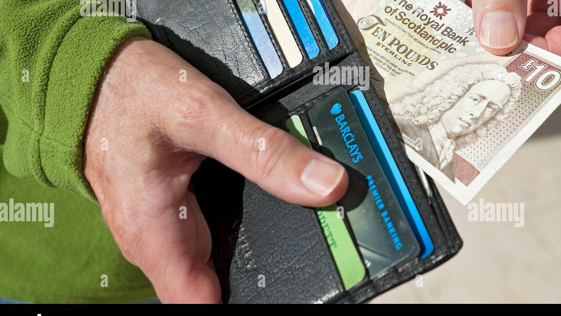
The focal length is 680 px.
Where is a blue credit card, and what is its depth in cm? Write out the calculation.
Pixel: (363, 186)
Edges: (327, 97), (395, 264)
Size in pixels = √((395 - 327)² + (264 - 97)²) = 180 px
Physical size ≈ 7.9 cm
Distance from the camera = focal length · physical size / size in pixels = 680 · 7.9 / 180 = 29.8 cm
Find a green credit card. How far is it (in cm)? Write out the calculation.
Pixel: (334, 226)
Edges: (292, 117), (356, 284)
Size in pixels = √((356 - 292)² + (284 - 117)²) = 179 px
Physical size ≈ 7.8 cm
Distance from the camera = focal length · physical size / size in pixels = 680 · 7.8 / 179 = 29.6 cm
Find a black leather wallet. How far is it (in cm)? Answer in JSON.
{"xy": [230, 60], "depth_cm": 33.5}
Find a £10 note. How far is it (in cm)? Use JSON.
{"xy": [438, 65], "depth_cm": 35.8}
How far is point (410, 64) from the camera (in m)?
0.36
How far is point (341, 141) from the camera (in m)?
0.31
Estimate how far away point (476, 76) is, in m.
0.35
